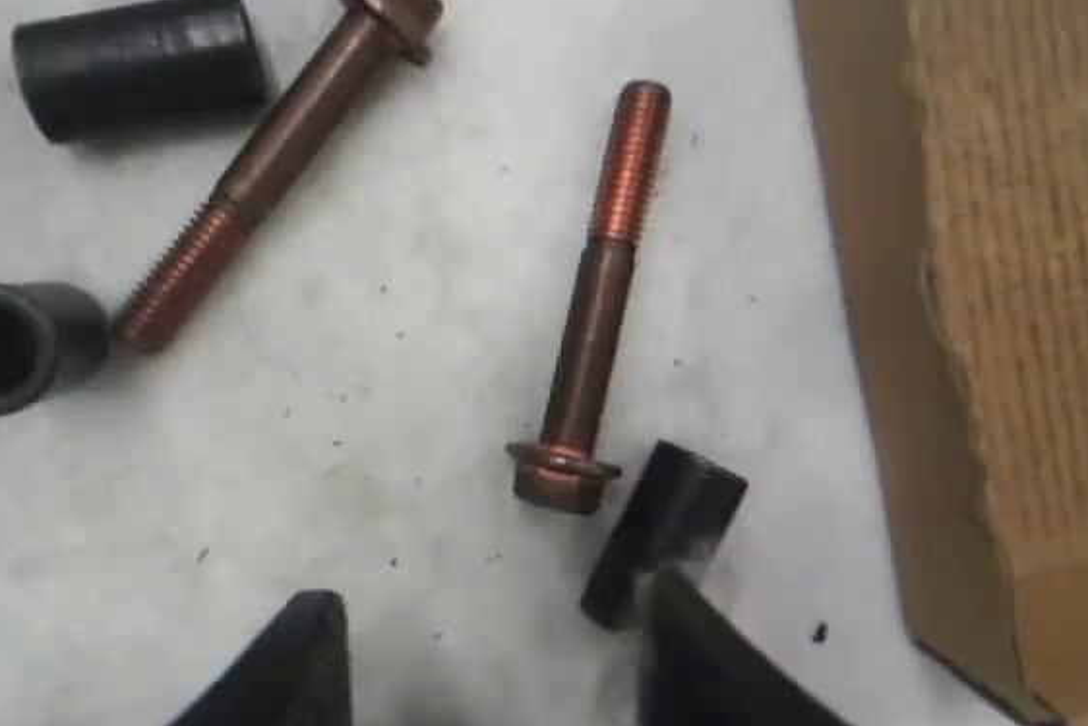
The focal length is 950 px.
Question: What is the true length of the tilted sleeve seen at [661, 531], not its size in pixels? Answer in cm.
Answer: 3.5 centimetres

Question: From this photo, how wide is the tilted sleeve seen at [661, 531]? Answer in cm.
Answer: 1.8 centimetres

